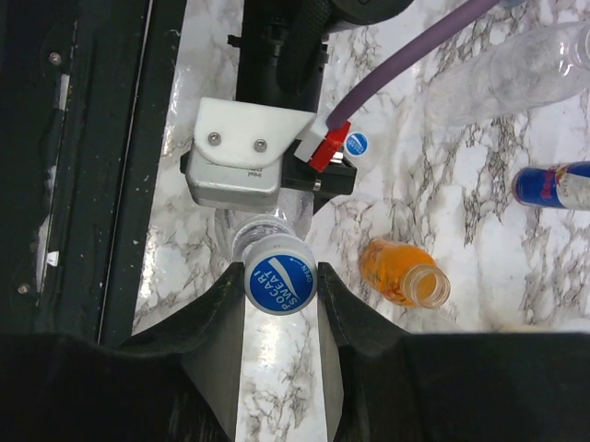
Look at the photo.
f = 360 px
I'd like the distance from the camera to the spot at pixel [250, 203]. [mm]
164 mm

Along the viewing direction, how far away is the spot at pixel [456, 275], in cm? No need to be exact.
45 cm

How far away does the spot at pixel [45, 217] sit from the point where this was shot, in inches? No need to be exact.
15 in

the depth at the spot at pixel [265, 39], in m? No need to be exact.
0.21 m

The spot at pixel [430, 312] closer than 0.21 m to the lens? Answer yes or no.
no

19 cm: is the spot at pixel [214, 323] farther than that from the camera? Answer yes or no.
no

